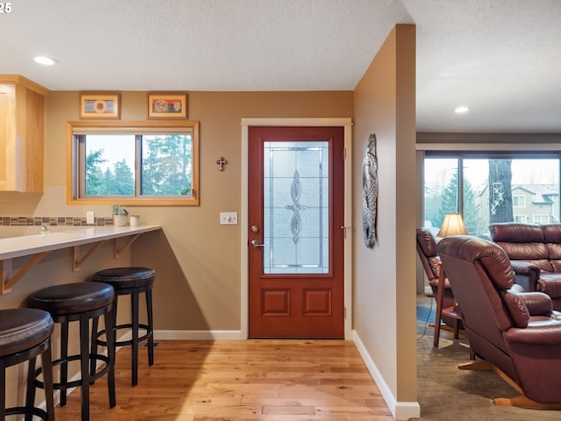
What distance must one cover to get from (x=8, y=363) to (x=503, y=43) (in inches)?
133

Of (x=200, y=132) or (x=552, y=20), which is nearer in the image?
(x=552, y=20)

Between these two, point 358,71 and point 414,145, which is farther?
point 358,71

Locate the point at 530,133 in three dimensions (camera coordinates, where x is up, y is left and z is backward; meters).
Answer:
(1.17, -3.82, -4.98)

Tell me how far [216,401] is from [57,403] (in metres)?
1.03

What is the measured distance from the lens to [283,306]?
128 inches

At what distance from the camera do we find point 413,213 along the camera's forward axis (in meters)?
2.05

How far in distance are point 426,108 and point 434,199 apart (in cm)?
172

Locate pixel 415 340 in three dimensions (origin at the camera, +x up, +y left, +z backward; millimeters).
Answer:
(-809, -840, -2038)

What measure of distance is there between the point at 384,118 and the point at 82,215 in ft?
9.48

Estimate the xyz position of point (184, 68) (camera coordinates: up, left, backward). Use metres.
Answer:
(1.18, 0.80, -2.74)

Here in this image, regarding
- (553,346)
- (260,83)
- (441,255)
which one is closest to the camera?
(553,346)

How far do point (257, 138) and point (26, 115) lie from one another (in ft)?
6.83

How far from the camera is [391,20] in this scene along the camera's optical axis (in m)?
2.02

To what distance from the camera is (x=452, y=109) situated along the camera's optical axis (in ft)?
13.0

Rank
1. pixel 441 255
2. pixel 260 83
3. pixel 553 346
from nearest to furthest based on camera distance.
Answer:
pixel 553 346 → pixel 441 255 → pixel 260 83

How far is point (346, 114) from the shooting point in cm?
322

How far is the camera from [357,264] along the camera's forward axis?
3.11 m

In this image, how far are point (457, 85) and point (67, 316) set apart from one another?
3677 millimetres

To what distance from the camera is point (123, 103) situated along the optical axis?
3.22m

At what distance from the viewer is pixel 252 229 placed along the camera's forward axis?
3234 millimetres

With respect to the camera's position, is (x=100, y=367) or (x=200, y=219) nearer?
(x=100, y=367)

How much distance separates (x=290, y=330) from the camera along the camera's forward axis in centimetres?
323
